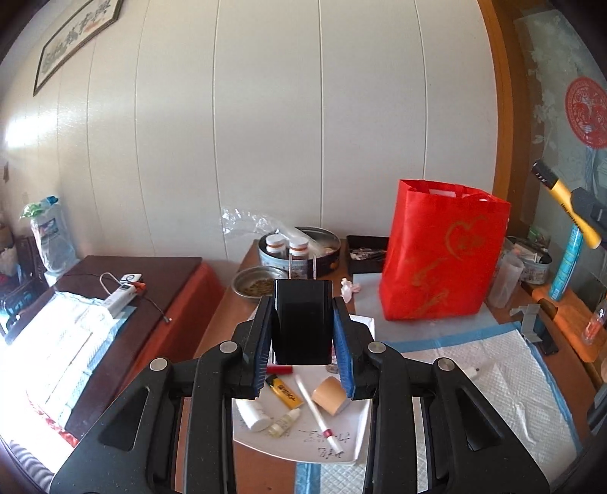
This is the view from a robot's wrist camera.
closest between pixel (158, 97) and pixel (235, 353)	pixel (235, 353)
camera-to-pixel (148, 75) distance (cm)	61.6
pixel (443, 105) camera depth (cm)	64.0
line length pixel (180, 223) to pixel (443, 105) (cm)	116.9
camera range to pixel (177, 266) (cm)	86.9
3D distance between pixel (177, 266) and pixel (235, 353) (cm)	93.3
pixel (180, 223) distance from viewpoint (cm)	90.3
distance from pixel (148, 75) to pixel (436, 76) (cm)	115.0
